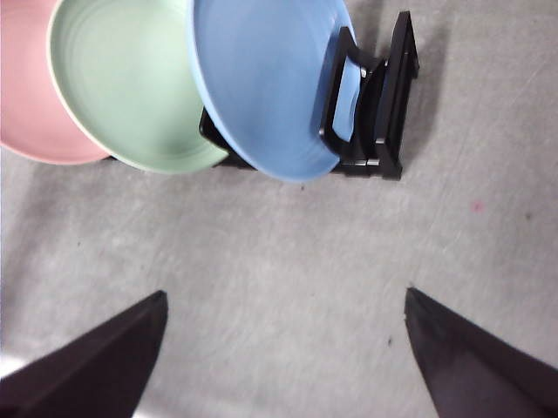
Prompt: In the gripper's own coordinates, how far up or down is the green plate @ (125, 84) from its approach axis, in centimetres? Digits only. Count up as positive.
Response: 4.5

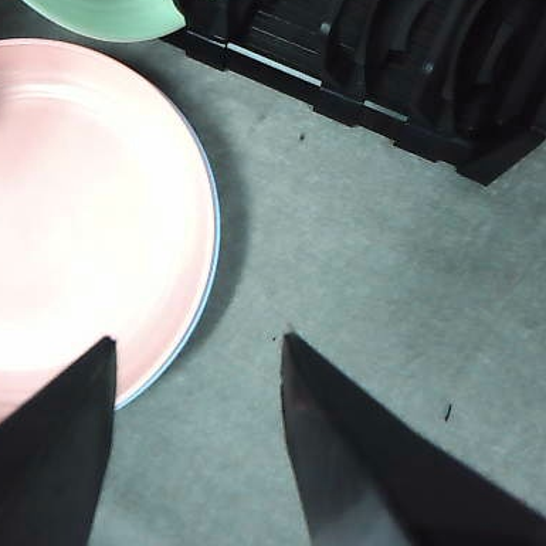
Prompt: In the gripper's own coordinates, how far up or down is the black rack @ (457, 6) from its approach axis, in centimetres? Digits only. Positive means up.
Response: 5.2

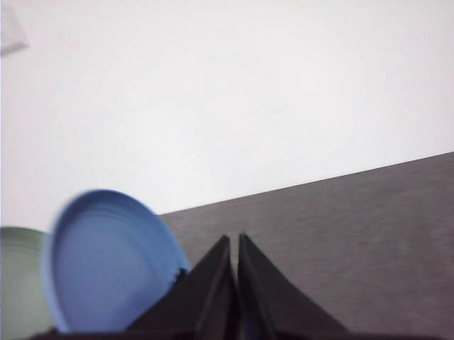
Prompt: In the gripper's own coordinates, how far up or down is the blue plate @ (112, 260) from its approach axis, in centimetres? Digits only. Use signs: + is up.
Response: -13.6

